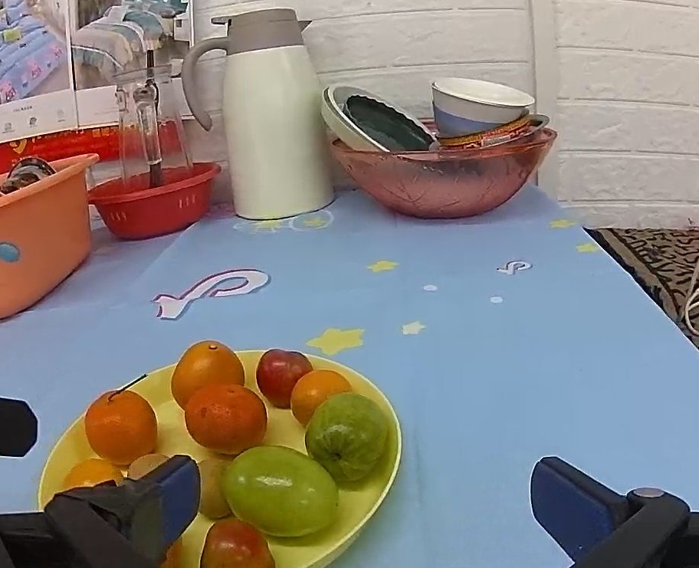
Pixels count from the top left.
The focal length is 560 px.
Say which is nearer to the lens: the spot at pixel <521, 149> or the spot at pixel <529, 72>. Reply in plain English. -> The spot at pixel <521, 149> is nearer.
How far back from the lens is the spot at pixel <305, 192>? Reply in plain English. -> About 69.2 centimeters.
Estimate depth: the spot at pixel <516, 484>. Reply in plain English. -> Looks like 24.3 centimeters.
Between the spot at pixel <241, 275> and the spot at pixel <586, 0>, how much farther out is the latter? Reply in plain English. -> About 14.5 centimeters.
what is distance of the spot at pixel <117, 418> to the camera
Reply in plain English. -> 26.8 centimeters or so.
